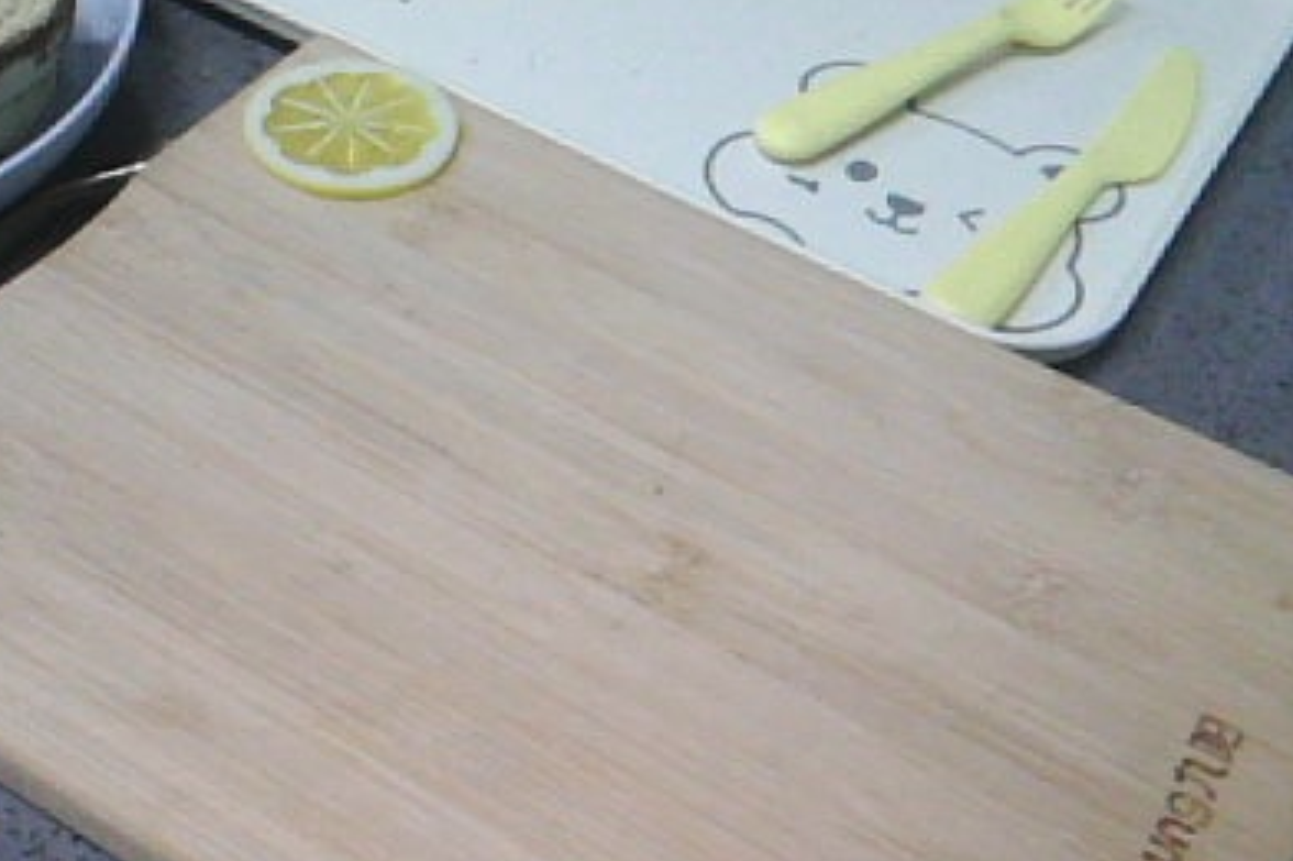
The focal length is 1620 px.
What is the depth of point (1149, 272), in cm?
45.7
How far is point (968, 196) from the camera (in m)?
0.482
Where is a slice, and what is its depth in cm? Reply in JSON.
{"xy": [344, 127], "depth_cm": 44.8}
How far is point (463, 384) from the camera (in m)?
0.401
